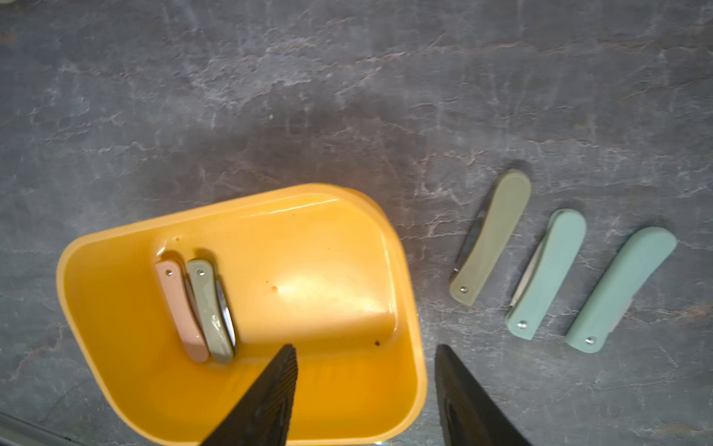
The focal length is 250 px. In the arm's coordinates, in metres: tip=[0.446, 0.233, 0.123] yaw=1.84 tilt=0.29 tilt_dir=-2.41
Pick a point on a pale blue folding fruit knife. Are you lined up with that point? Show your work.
Pale blue folding fruit knife: at (555, 253)
Where the gripper would land: (381, 255)
Gap right in the image ≈ 0.122 m
Gap up in the image ≈ 0.011 m
Image right, in the arm's axes = (cos(yaw), sin(yaw)) = (cos(1.84), sin(1.84)) = (-0.266, 0.964)
Image up, in the arm's axes = (-sin(yaw), cos(yaw)) = (-0.964, -0.266)
Move = gap right * image right + gap up * image up = 0.122 * (-0.266, 0.964) + 0.011 * (-0.964, -0.266) = (-0.043, 0.115) m
Goal = tip + move = (0.446, 0.233) + (-0.043, 0.115) = (0.403, 0.348) m
Distance to move = sqrt((-0.043)^2 + 0.115^2) = 0.123 m
Lined up (within 0.02 m)? 0.123 >= 0.02, so no
